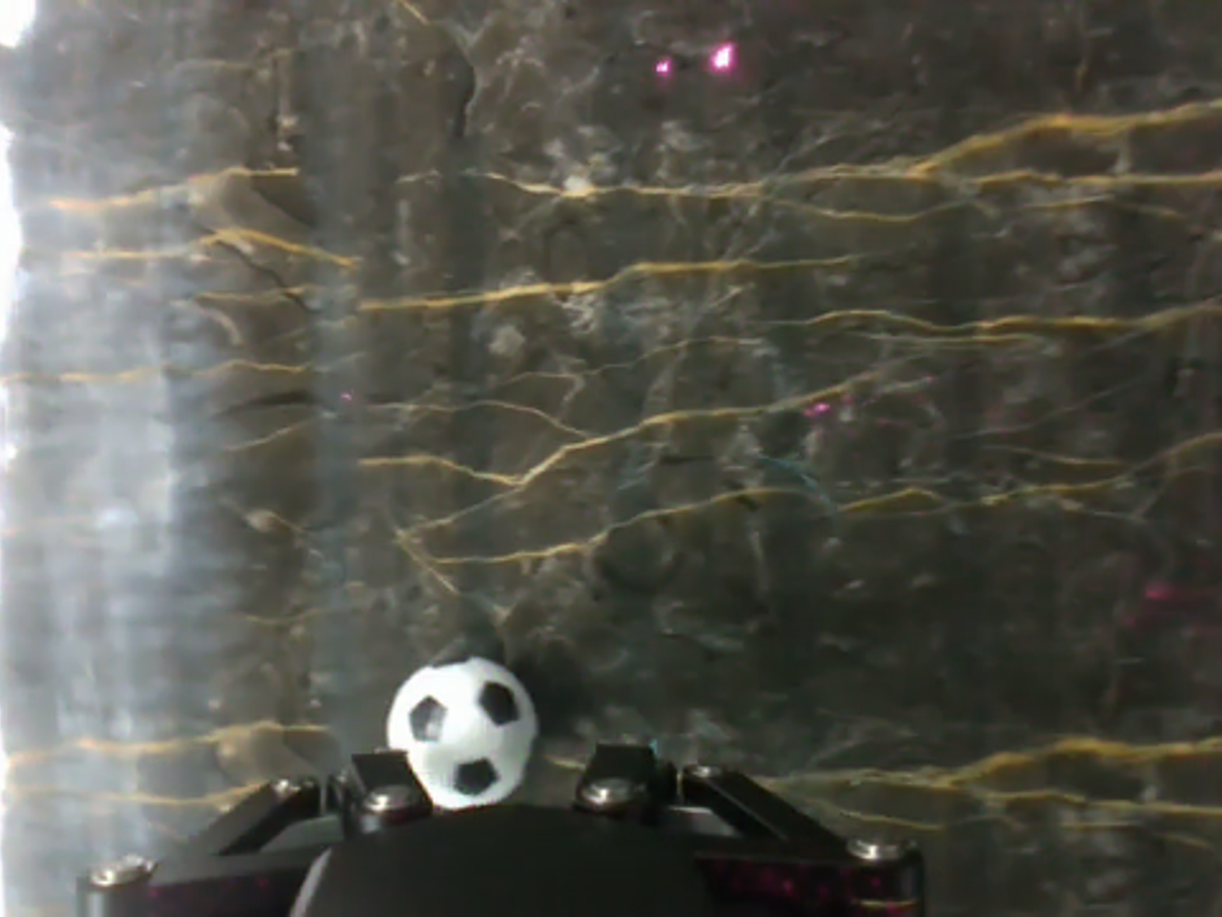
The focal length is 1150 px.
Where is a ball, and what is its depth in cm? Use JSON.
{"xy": [462, 729], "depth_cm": 26.4}
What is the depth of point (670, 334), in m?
0.288
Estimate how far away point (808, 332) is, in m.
0.283
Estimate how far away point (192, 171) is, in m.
0.308
